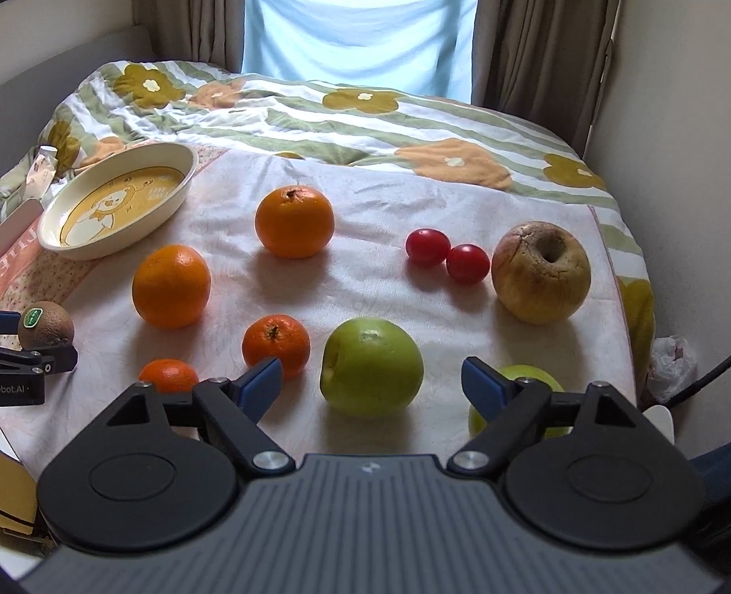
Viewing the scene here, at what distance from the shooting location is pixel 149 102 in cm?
92.4

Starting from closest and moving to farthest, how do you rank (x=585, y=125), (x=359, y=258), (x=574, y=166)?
(x=359, y=258) < (x=574, y=166) < (x=585, y=125)

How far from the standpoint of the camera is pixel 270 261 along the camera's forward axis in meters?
0.251

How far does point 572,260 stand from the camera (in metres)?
0.192

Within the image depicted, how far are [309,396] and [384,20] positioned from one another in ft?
5.132

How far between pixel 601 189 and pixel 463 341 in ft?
2.654

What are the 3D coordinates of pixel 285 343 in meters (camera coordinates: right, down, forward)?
(-0.045, 0.032, 0.175)

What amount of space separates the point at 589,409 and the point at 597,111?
4.732 ft

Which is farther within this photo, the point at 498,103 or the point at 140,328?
the point at 498,103

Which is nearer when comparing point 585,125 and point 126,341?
point 126,341

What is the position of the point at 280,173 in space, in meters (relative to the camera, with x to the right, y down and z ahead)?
(-0.094, -0.115, 0.339)

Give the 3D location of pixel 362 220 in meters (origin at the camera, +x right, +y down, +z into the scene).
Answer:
(-0.006, -0.053, 0.291)

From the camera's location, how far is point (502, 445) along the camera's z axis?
6.1cm

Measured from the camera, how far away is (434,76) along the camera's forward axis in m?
1.324

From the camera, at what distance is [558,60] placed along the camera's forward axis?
981 mm

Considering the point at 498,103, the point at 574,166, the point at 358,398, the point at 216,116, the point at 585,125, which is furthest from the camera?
the point at 498,103

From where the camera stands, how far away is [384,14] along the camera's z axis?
1147 mm

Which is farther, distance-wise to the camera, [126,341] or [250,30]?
[250,30]

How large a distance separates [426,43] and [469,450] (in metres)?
1.600

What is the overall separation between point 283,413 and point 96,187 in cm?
36.8

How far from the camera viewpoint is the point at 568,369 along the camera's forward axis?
0.197m

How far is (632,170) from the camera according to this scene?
0.800m

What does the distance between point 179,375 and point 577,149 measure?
150.7 centimetres
